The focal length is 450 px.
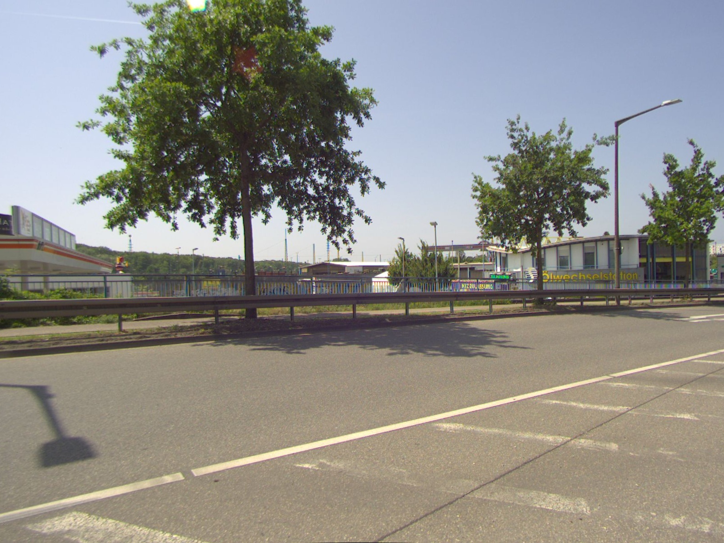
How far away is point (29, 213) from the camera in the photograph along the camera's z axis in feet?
58.8

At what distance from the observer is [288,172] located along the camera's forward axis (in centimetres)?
1237

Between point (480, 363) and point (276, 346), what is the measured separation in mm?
3824

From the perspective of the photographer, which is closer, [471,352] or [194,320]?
[471,352]

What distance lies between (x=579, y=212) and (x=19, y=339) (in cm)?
1908

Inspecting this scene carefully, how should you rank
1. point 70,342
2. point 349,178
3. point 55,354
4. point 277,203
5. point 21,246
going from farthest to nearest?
point 21,246, point 349,178, point 277,203, point 70,342, point 55,354

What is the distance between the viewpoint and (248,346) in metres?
8.60

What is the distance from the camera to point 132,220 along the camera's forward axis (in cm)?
1119

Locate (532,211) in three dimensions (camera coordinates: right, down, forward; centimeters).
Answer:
(701, -237, 1833)

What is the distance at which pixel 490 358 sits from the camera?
308 inches

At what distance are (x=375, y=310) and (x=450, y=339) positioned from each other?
558cm

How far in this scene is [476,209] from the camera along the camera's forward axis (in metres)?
17.7

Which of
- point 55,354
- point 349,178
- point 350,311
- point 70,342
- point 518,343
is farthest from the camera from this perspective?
point 350,311

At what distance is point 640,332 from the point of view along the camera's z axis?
1126 centimetres

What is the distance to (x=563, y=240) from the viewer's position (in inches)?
1715

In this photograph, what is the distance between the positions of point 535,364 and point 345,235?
7740 mm

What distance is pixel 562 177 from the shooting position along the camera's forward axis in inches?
677

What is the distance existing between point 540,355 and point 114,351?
7.57 m

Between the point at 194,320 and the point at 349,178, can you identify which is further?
the point at 349,178

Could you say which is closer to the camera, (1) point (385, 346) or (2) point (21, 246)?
(1) point (385, 346)

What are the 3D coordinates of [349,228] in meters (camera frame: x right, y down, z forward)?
(-0.40, -1.27, 13.85)

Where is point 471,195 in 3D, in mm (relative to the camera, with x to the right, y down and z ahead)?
(4442, -2972, 18128)

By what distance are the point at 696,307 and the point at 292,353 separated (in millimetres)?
20013
